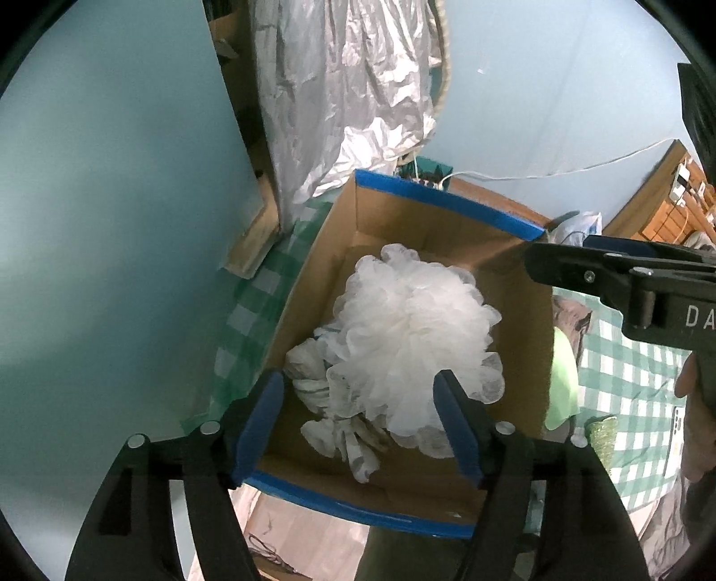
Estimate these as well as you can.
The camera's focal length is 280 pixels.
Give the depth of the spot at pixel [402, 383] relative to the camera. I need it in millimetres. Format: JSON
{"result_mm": 170}
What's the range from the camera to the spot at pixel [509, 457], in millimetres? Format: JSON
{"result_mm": 58}
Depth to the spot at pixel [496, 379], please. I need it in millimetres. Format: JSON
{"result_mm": 171}
